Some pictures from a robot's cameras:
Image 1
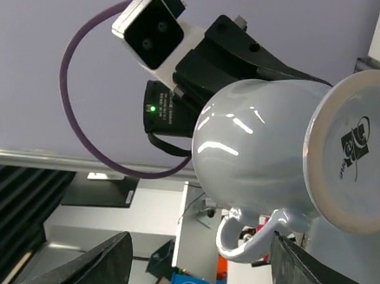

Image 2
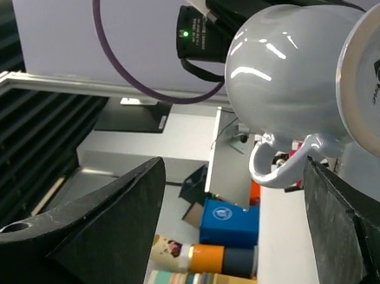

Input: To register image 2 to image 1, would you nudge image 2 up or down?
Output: down
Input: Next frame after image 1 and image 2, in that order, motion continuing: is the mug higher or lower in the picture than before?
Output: higher
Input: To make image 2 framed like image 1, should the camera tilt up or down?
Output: up
